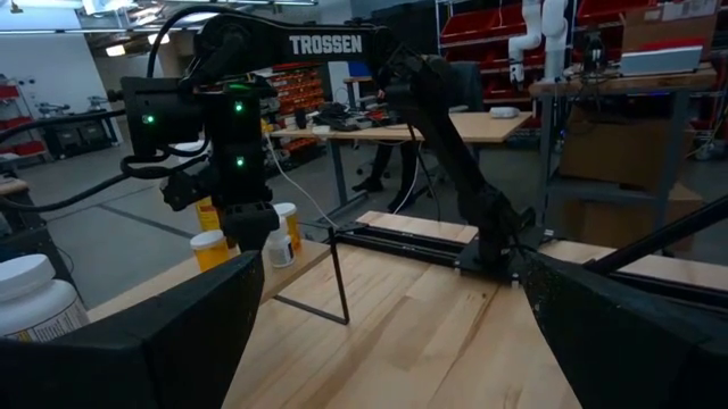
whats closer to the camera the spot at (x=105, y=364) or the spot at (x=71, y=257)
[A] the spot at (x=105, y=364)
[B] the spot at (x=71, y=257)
[A] the spot at (x=105, y=364)
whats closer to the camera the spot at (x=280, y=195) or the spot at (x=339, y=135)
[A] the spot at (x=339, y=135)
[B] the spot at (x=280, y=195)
[A] the spot at (x=339, y=135)
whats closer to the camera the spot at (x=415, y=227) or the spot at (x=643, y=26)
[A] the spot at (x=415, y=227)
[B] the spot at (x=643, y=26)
[A] the spot at (x=415, y=227)
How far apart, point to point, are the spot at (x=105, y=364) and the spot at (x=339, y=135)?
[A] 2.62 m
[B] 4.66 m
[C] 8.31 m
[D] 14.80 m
[A] 2.62 m
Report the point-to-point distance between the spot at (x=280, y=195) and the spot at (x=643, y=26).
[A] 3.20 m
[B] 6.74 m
[A] 3.20 m
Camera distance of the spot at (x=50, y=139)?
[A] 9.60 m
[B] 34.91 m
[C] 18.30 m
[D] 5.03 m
[D] 5.03 m
